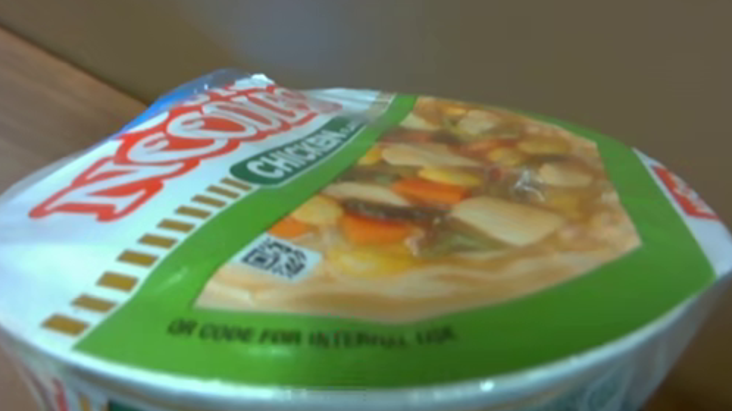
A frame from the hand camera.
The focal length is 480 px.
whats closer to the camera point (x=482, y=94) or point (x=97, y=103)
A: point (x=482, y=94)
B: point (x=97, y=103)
A
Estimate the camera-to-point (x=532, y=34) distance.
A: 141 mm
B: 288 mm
B
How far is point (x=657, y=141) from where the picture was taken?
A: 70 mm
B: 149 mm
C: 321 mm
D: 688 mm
C
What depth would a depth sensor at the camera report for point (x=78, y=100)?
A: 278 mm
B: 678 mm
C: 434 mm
C
